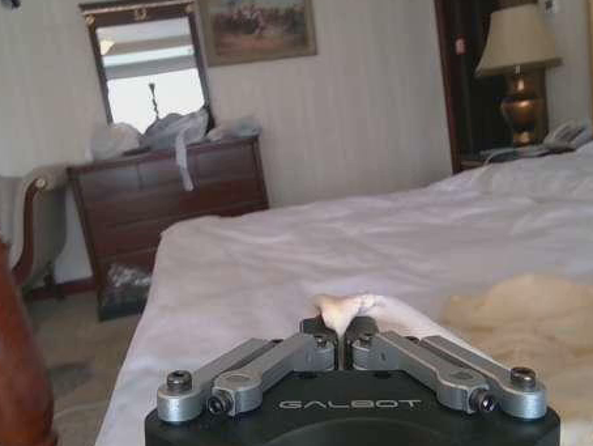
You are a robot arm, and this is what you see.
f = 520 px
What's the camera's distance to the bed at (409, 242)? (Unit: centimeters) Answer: 113.6 centimeters
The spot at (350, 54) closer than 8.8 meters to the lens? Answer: Yes
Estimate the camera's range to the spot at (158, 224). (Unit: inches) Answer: 127.6 inches
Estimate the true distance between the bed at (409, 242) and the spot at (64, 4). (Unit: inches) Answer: 127.3 inches
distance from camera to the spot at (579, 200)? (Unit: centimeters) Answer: 124.9 centimeters
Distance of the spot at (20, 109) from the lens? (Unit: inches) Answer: 134.8 inches
